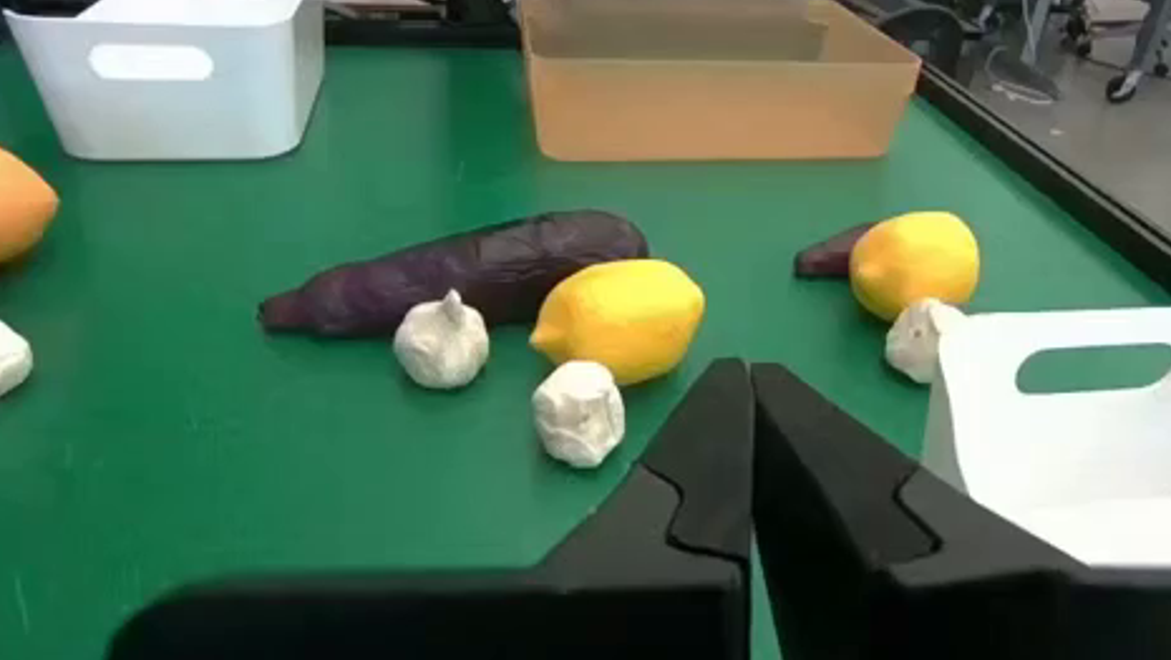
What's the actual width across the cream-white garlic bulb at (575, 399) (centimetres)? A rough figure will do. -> That'd be about 3 centimetres.
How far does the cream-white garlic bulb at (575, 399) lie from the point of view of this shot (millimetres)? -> 276 millimetres or so.
